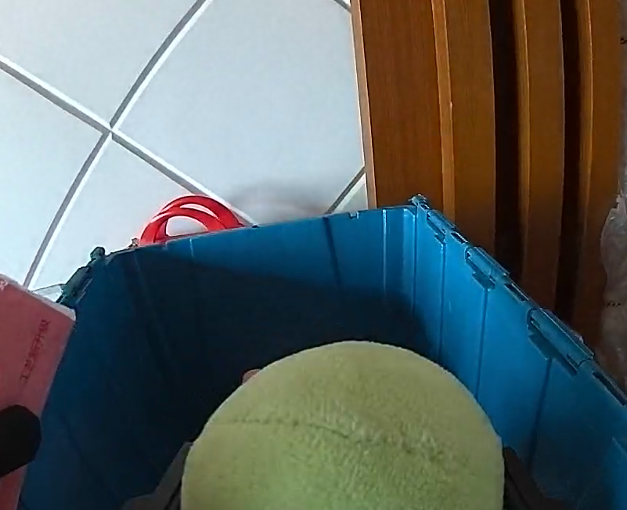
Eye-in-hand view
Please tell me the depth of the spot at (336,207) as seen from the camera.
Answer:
about 900 millimeters
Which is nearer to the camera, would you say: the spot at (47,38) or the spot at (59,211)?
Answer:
the spot at (47,38)
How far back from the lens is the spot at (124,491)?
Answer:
about 413 millimeters
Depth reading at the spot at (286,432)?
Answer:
about 77 millimeters
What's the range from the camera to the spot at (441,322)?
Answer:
about 469 millimeters
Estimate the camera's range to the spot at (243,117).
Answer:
about 819 millimeters
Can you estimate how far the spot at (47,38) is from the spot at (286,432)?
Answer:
about 893 millimeters
